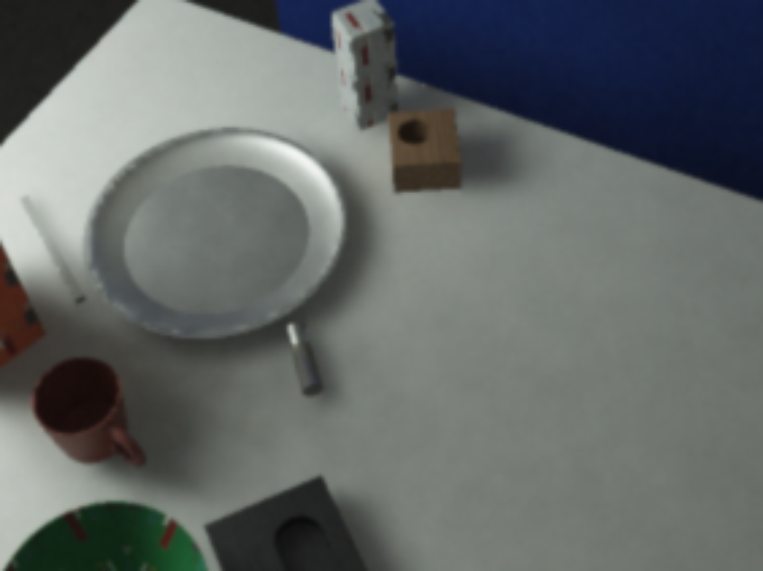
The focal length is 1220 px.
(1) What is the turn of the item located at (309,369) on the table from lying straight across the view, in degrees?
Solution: 75
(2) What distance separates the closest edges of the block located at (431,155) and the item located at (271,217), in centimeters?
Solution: 5.0
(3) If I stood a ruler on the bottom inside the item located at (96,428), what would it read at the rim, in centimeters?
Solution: 5.8
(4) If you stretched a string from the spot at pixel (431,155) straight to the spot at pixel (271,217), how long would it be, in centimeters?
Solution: 16.2
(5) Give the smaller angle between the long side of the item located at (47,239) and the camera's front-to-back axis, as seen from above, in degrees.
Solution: 28
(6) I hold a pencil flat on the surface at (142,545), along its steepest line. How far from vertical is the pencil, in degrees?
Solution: 34
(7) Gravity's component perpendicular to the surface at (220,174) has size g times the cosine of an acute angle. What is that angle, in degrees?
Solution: 2
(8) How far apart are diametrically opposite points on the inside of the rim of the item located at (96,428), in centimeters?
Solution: 7.0
